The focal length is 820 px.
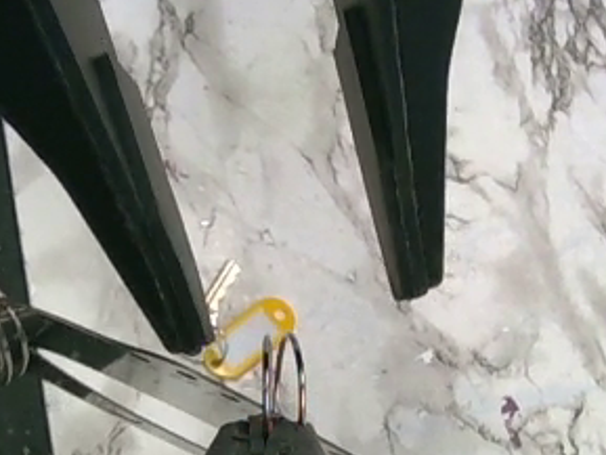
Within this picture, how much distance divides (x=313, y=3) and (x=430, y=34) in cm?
37.2

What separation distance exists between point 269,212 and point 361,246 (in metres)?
0.048

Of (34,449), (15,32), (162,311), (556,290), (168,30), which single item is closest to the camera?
(15,32)

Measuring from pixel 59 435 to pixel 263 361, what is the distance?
0.093 meters

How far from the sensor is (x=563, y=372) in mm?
394

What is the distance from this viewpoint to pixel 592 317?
41.0 cm

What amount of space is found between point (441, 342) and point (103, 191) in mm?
298

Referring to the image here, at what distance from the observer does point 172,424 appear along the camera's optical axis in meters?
0.354

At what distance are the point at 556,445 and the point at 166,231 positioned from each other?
12.07 inches

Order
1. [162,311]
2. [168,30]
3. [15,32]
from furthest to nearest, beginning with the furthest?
[168,30] → [162,311] → [15,32]

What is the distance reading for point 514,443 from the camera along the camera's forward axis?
0.374m

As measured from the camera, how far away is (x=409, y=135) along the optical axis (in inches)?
4.69

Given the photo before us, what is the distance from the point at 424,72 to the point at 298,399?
0.267m

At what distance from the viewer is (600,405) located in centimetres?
39.0

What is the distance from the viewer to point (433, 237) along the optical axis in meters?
0.130

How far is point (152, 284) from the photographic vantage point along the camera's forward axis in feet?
0.408

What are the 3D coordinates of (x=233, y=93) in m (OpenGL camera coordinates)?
(-0.036, 0.068, -0.436)

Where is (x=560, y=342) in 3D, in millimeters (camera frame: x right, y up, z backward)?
(128, -57, -402)

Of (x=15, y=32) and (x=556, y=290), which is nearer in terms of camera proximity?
(x=15, y=32)

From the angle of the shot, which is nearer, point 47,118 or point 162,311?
point 47,118

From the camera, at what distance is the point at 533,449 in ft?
1.227

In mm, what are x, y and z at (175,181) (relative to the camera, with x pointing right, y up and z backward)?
(-62, 22, -408)
